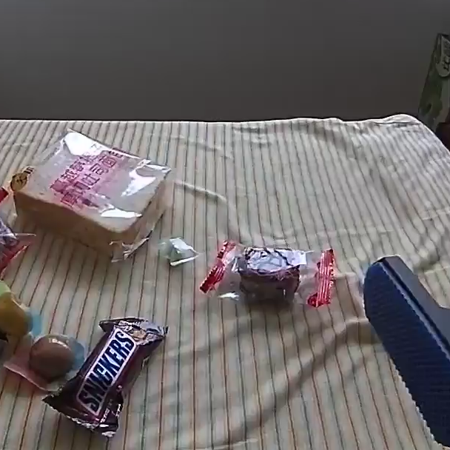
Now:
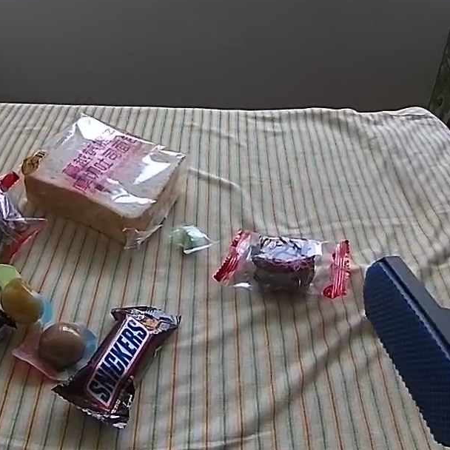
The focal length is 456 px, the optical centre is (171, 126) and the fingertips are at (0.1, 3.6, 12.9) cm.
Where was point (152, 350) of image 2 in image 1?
[140, 360]
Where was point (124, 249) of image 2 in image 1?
[112, 263]
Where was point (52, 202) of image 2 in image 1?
[41, 217]
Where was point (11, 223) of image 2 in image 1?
[1, 239]
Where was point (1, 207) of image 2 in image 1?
out of view
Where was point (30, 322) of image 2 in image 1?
[21, 335]
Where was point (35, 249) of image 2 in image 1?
[25, 264]
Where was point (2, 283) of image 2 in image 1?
out of view
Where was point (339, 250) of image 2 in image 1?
[324, 259]
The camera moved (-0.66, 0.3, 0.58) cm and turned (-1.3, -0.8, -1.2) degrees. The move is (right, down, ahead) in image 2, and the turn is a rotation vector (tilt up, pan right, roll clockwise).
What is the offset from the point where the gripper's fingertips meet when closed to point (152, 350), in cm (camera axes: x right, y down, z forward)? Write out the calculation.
In image 1: (140, 360)
Lens distortion: too large to triangulate
Estimated depth: about 23.3 cm
Right of the camera: about -1.0 cm
Down from the camera: about 12.5 cm
From the fingertips = (right, down, depth) - fingertips = (-1.0, 12.5, 23.3) - (0.1, 3.6, 12.9) = (-1.1, 8.9, 10.4) cm
Between the fingers? no
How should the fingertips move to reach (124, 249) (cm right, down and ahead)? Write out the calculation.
In image 1: (112, 263)
Lens distortion: small
Corrected for the turn = (112, 263) rotated by (1.3, 0.8, 1.2) degrees = (116, 250)
Parallax in x = 116 - 124 = -8 px, too small to triangulate
Estimated depth: about 29.5 cm
Right of the camera: about -3.1 cm
Down from the camera: about 8.2 cm
From the fingertips = (right, down, depth) - fingertips = (-3.1, 8.2, 29.5) - (0.1, 3.6, 12.9) = (-3.2, 4.6, 16.6) cm
Between the fingers? no
